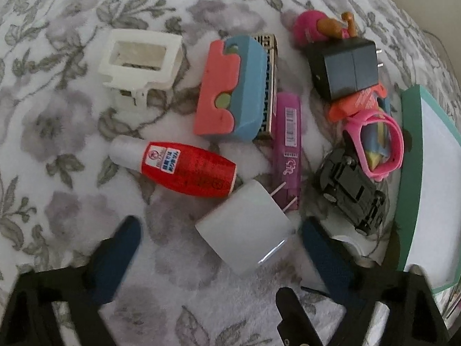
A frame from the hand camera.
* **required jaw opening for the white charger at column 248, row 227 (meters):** 0.04
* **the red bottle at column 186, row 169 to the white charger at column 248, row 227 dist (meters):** 0.04
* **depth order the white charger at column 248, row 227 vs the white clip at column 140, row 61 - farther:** white clip
